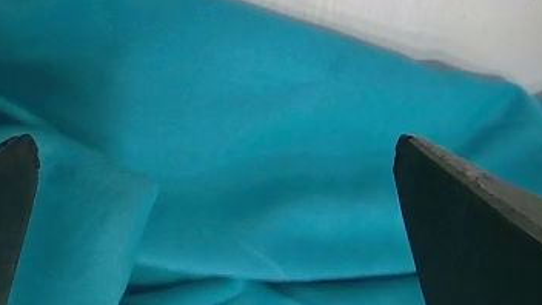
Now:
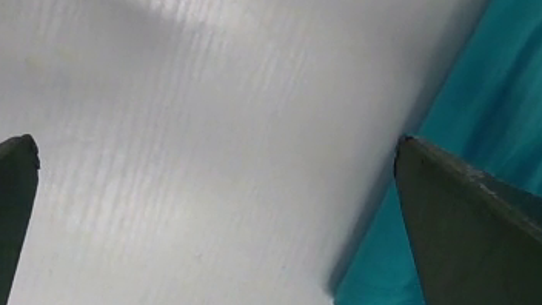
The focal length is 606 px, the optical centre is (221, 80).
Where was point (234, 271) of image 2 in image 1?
out of view
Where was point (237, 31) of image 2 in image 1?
out of view
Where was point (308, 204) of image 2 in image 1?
out of view
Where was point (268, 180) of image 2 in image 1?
out of view
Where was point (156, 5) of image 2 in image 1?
out of view
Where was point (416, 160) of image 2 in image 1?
on the gripper
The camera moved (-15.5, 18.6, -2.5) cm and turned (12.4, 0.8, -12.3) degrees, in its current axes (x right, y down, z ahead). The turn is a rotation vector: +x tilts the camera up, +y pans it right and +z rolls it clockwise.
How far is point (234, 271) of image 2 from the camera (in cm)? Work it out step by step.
In image 1: out of view, so can't triangulate
Depth by eye: about 24.4 cm
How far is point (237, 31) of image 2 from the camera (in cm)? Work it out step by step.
In image 1: out of view, so can't triangulate
Depth by eye: about 21.8 cm
